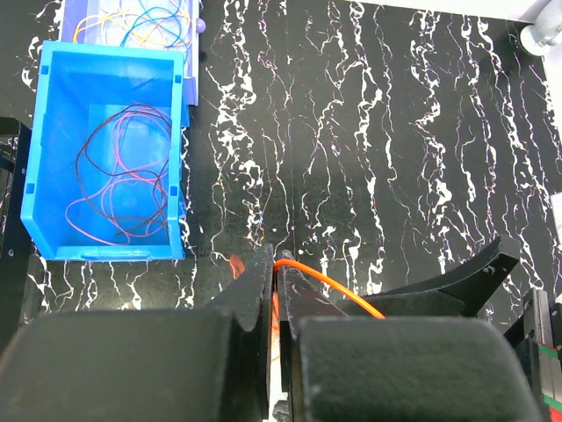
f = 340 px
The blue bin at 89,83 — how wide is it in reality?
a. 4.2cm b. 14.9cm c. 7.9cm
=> b.
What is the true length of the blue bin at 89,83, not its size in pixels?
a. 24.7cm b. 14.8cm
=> a.
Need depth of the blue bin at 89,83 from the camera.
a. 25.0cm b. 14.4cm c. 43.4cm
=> c.
